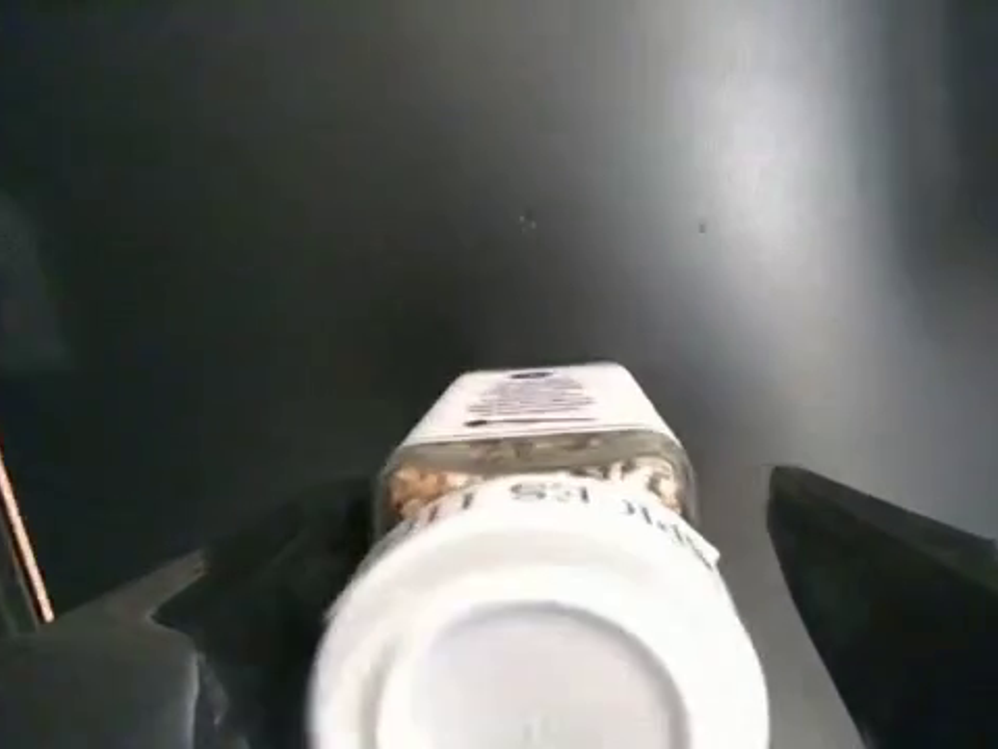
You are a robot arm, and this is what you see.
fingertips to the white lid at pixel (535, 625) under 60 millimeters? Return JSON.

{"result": true}

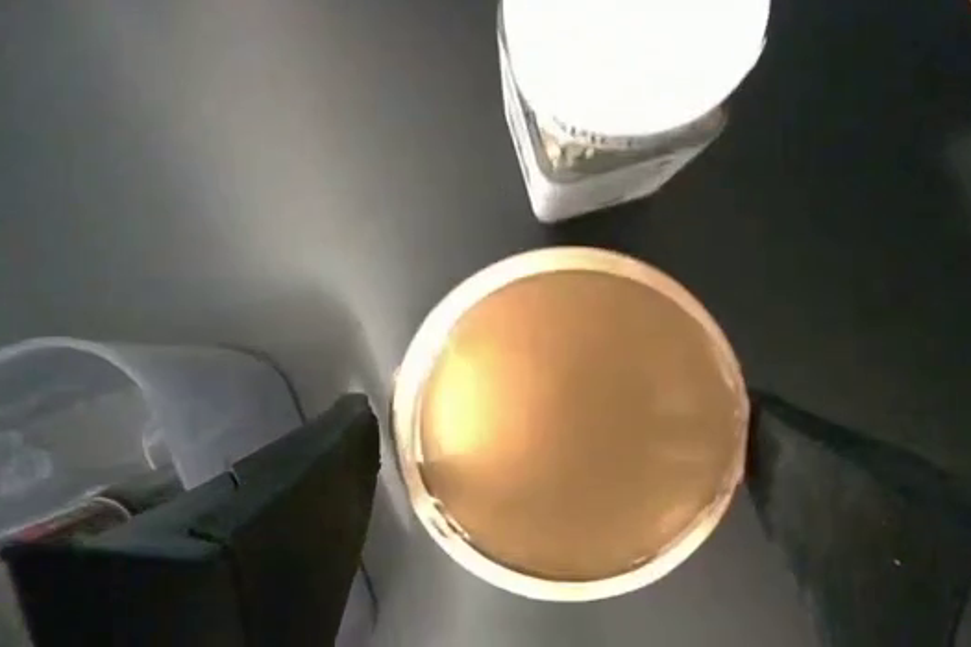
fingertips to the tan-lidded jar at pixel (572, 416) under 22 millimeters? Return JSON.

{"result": true}

